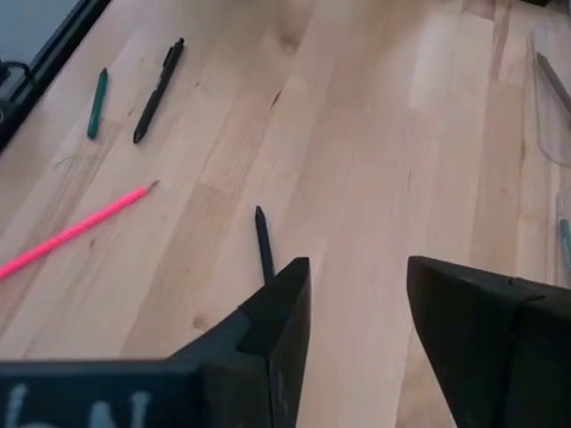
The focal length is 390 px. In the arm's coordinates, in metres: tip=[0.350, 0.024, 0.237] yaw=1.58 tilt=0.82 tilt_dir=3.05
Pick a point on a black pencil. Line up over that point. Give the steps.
Black pencil: at (265, 253)
Spot straight below the gripper: (310, 361)
Offset right in the image: about -0.044 m
Offset up in the image: about 0.092 m
Image right, in the arm's axes = (cos(yaw), sin(yaw)) = (cos(1.58), sin(1.58)) = (-0.009, 1.000)
Image up, in the arm's axes = (-sin(yaw), cos(yaw)) = (-1.000, -0.009)
Move = offset right * image right + offset up * image up = -0.044 * (-0.009, 1.000) + 0.092 * (-1.000, -0.009) = (-0.092, -0.045) m
New position = tip + move = (0.350, 0.024) + (-0.092, -0.045) = (0.258, -0.021) m
Length of the move = sqrt((-0.092)^2 + (-0.045)^2) = 0.102 m
Lined up to begin with (within 0.02 m)? 0.102 >= 0.02, so no
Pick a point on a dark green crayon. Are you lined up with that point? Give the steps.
Dark green crayon: at (94, 123)
Spot straight below the gripper: (310, 361)
Offset right in the image: about -0.228 m
Offset up in the image: about 0.223 m
Image right, in the arm's axes = (cos(yaw), sin(yaw)) = (cos(1.58), sin(1.58)) = (-0.009, 1.000)
Image up, in the arm's axes = (-sin(yaw), cos(yaw)) = (-1.000, -0.009)
Move = offset right * image right + offset up * image up = -0.228 * (-0.009, 1.000) + 0.223 * (-1.000, -0.009) = (-0.221, -0.230) m
New position = tip + move = (0.350, 0.024) + (-0.221, -0.230) = (0.129, -0.206) m
Length of the move = sqrt((-0.221)^2 + (-0.230)^2) = 0.319 m
Lined up (within 0.02 m)? 0.319 >= 0.02, so no
